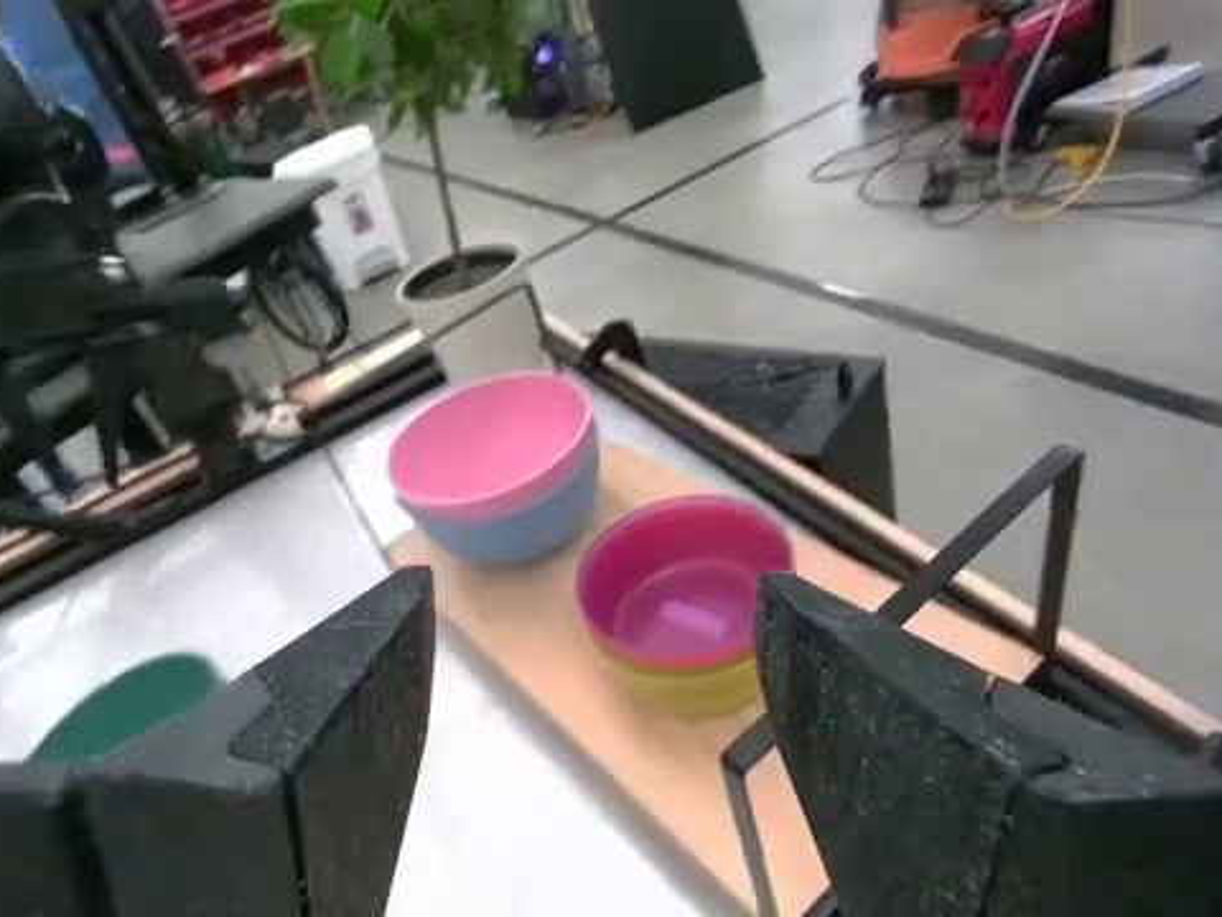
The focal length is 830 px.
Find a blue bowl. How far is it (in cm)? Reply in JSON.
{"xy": [515, 538], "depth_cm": 54.3}
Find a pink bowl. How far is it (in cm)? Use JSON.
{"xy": [492, 447], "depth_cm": 62.2}
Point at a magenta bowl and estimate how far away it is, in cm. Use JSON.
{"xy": [673, 569], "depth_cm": 50.2}
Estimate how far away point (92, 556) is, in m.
0.871
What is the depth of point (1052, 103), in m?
2.842
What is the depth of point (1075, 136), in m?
2.798
